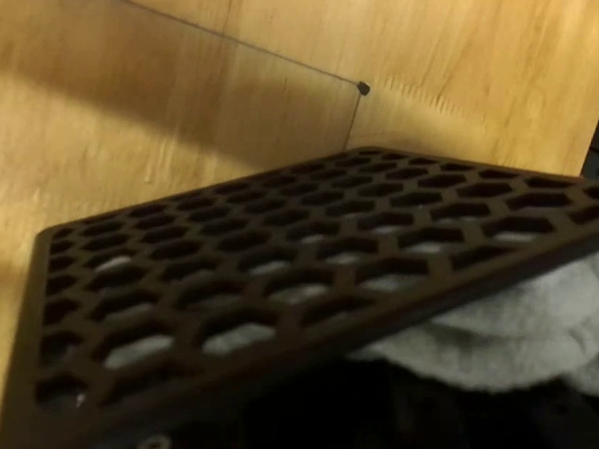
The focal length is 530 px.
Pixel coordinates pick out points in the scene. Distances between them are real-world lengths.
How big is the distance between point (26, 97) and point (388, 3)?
14.5 centimetres

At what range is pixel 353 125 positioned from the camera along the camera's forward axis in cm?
22.7

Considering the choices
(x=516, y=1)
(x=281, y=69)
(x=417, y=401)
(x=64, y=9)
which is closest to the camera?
(x=417, y=401)

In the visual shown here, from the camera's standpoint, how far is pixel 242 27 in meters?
0.199

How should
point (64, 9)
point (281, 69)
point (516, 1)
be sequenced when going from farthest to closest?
1. point (516, 1)
2. point (281, 69)
3. point (64, 9)

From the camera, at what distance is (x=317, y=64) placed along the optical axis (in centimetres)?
21.4

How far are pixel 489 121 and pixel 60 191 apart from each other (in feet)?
0.631

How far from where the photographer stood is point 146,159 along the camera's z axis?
196mm

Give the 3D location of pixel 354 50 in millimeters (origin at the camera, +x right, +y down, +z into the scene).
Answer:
(23, -73, 220)

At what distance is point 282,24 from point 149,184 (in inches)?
3.15

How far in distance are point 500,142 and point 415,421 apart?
20.7cm

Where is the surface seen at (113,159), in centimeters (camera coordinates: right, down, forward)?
(-6.6, -2.3, 19.1)

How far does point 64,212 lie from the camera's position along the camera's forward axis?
188 millimetres

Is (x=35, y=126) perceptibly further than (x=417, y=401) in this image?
Yes

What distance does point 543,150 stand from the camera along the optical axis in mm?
273

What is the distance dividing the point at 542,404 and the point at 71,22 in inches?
6.92

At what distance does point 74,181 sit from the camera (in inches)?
7.39

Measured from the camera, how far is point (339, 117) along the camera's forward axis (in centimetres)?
22.3

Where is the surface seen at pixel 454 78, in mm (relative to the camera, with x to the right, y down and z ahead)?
(71, -67, 242)

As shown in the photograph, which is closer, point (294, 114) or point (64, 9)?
point (64, 9)

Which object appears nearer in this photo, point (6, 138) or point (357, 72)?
point (6, 138)

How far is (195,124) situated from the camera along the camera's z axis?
20.0cm

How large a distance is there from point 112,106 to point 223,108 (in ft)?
0.130
